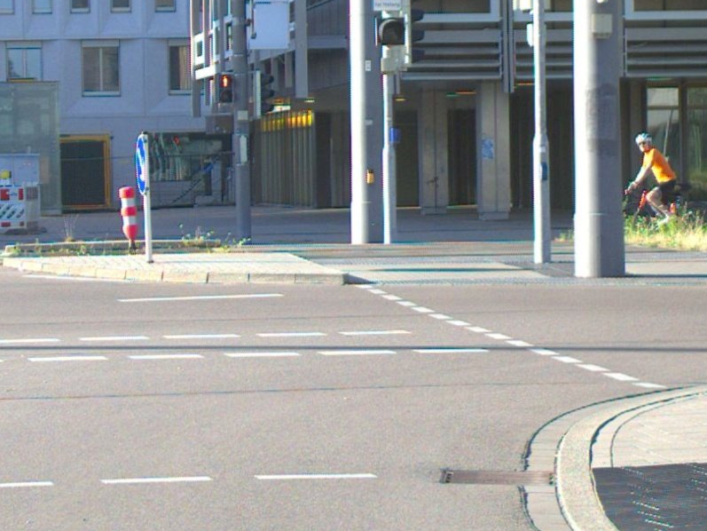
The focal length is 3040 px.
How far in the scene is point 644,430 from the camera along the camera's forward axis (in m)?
15.8

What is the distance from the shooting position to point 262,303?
86.4 feet

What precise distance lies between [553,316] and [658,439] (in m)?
9.29

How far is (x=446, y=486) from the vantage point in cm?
1340

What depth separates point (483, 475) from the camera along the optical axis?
13817 mm

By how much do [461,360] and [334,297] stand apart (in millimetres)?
6419

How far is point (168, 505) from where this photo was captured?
12.6 m

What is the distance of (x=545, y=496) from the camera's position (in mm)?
13206

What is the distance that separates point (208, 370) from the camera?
777 inches

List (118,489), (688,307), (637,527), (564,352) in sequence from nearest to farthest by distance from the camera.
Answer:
(637,527) → (118,489) → (564,352) → (688,307)

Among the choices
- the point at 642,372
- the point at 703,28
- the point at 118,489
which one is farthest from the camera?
the point at 703,28

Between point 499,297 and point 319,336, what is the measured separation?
4.17 metres

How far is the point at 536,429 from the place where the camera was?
15.9 meters

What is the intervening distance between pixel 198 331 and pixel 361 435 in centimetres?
804

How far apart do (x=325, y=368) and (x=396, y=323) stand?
4.31 metres

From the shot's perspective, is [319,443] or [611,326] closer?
[319,443]

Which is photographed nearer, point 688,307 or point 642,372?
point 642,372

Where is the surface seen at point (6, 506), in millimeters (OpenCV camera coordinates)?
(-1433, 990, 12553)

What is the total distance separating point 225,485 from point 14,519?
4.39 feet

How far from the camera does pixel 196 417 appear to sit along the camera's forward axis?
16460 millimetres

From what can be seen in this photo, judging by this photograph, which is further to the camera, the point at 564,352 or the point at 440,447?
the point at 564,352

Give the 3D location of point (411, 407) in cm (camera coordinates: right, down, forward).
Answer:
(33, 80, 1723)

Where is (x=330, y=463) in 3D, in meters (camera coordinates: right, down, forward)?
(-0.11, 0.92, 14.21)
